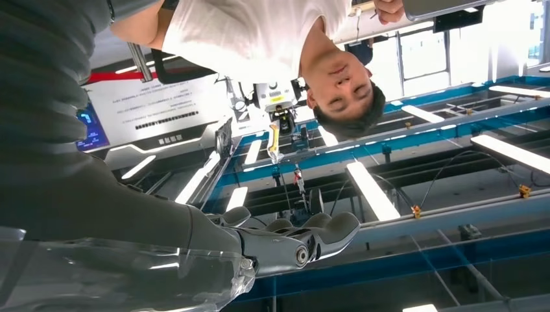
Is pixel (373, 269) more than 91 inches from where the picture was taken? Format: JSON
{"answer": false}
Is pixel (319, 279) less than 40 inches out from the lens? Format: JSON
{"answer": false}
